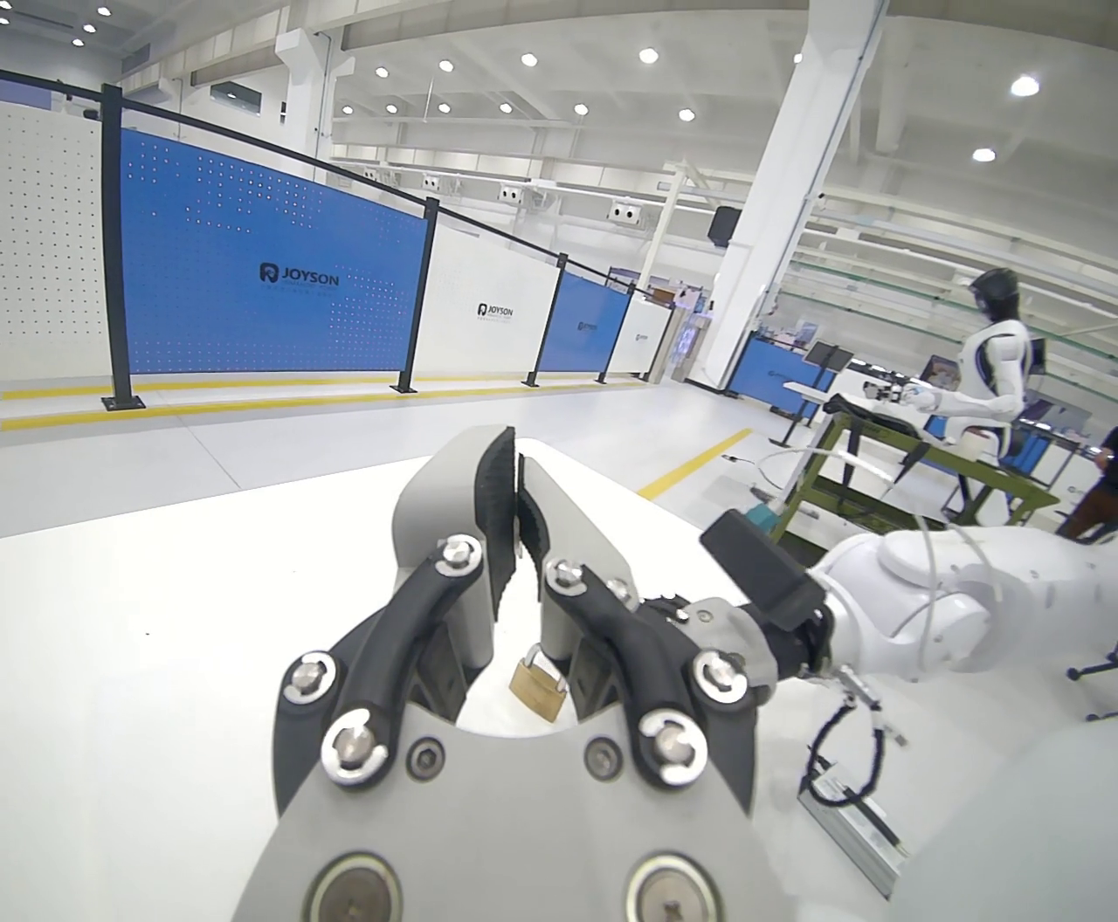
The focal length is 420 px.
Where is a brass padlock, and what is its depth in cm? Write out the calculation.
Location: (537, 690)
Edges: (518, 663), (563, 701)
Size in the image = √((563 - 518)² + (701 - 663)²) = 59 px
Physical size ≈ 4.6 cm
Distance from the camera = focal length · physical size / size in the image = 420 · 4.6 / 59 = 32.7 cm
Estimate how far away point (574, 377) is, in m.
4.607
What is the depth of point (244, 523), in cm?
43.2
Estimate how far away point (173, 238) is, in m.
1.556
